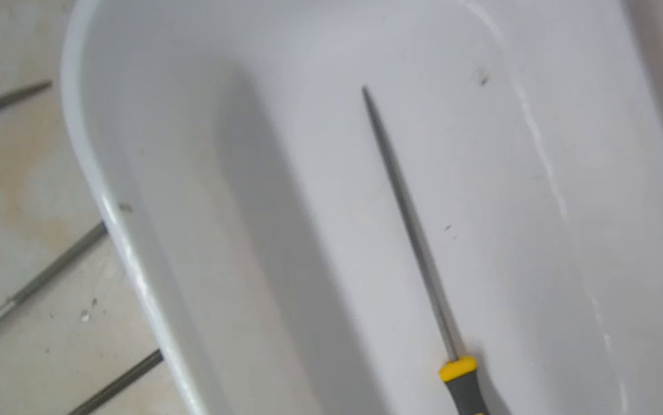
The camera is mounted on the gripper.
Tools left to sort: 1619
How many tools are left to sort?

There are 1619 tools left to sort.

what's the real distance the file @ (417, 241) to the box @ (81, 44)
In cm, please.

12.5

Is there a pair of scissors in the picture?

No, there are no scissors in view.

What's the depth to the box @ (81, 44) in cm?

15.6

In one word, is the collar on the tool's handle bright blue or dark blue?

Yellow

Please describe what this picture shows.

A pointed metal tool with a yellow and dark grey handle lies in a white tray, with more thin metal rods on the surface outside it.

